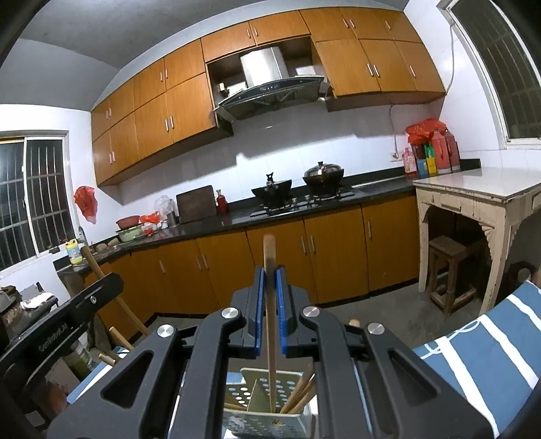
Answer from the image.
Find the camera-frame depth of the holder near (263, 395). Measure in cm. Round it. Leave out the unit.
20

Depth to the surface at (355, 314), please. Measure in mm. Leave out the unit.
1240

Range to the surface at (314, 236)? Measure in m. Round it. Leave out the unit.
1.32

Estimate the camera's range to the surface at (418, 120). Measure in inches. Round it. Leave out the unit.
59

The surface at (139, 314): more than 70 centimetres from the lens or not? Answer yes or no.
yes

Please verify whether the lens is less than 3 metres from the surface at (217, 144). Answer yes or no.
yes

